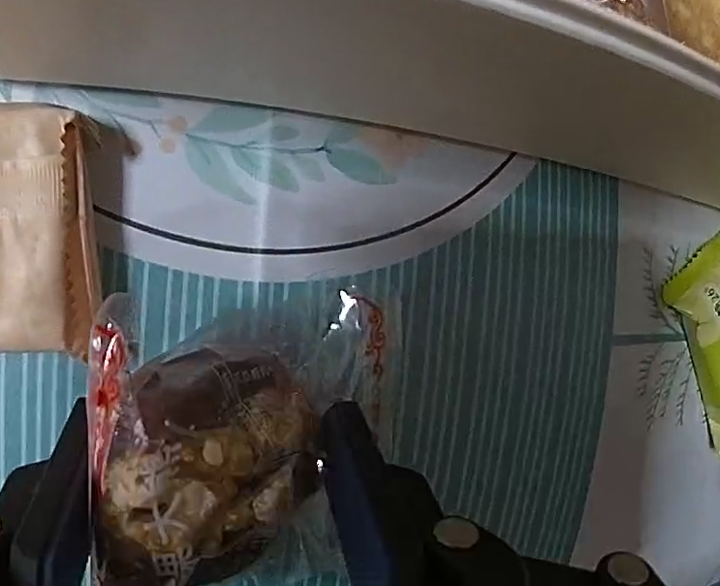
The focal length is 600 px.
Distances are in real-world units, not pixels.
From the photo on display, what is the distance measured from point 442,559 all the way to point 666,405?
0.130 metres

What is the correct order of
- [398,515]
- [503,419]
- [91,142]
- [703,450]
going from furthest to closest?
[703,450]
[503,419]
[91,142]
[398,515]

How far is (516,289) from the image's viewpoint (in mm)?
151

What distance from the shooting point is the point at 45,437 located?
0.374ft

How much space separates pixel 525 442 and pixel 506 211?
2.36 inches

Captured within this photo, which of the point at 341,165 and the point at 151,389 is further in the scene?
the point at 341,165

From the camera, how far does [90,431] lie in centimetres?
8.9

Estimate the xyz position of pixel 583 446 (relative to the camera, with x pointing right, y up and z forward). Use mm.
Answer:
(67, -44, 162)

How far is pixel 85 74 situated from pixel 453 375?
0.108 meters

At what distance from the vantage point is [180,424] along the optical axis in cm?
9.3

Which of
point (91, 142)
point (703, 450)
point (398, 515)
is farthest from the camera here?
point (703, 450)

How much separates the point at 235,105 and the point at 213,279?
39 millimetres

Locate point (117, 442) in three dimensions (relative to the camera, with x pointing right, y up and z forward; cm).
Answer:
(-3.8, -2.4, 8.8)

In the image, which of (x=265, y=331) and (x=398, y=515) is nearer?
(x=398, y=515)

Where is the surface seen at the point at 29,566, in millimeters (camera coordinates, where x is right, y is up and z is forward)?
(-40, -36, 63)

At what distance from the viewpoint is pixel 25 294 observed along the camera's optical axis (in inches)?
4.02

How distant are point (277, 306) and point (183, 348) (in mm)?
28

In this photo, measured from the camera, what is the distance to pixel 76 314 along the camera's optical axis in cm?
10.7

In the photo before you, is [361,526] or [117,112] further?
[117,112]

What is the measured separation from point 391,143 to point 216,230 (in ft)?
0.150

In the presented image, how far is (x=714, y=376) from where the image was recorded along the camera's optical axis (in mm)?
175

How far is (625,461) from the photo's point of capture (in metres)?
0.168

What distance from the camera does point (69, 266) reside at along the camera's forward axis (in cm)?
10.5
